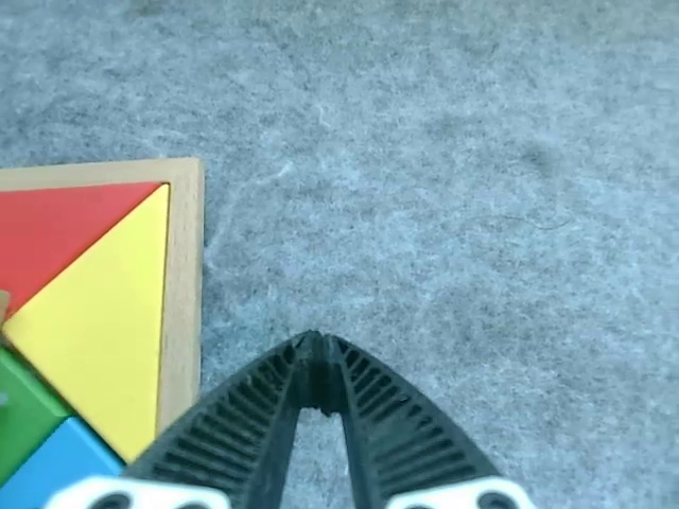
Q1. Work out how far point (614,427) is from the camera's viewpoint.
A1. Around 148 mm.

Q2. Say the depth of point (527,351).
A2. It's 156 mm away.

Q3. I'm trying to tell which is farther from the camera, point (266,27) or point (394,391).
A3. My answer is point (266,27).

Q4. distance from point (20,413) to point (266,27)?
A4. Roughly 169 mm in a straight line.

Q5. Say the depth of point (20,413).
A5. Looks like 136 mm.

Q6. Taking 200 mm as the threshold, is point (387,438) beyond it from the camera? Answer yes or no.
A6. no

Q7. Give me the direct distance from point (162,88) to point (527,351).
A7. Best guess: 168 mm.

